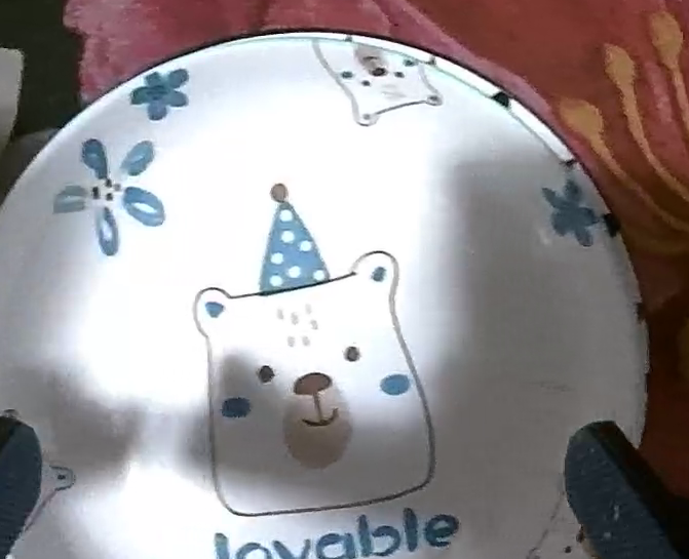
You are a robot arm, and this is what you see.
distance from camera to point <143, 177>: 171 millimeters.
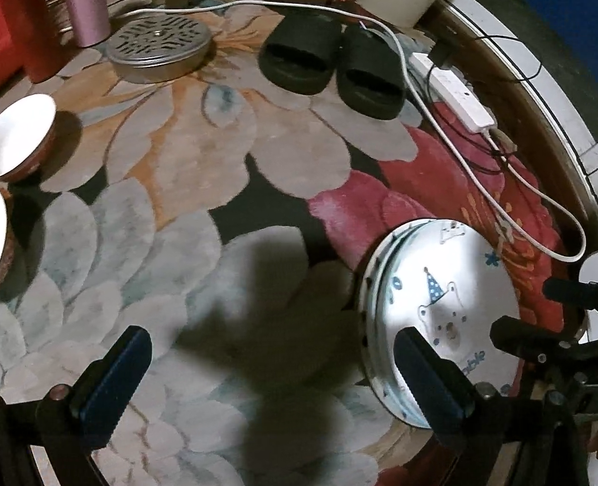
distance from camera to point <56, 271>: 190 millimeters.
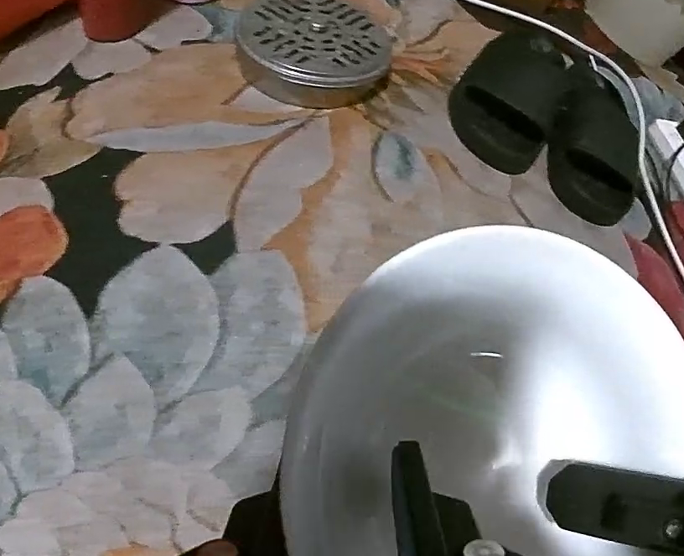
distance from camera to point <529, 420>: 134 millimeters.
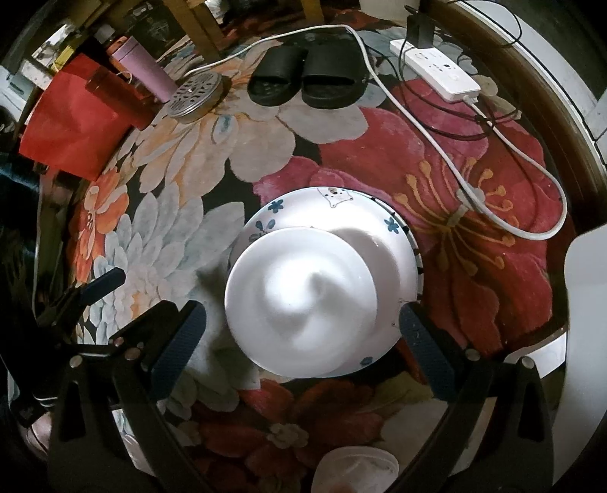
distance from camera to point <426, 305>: 234 millimeters.
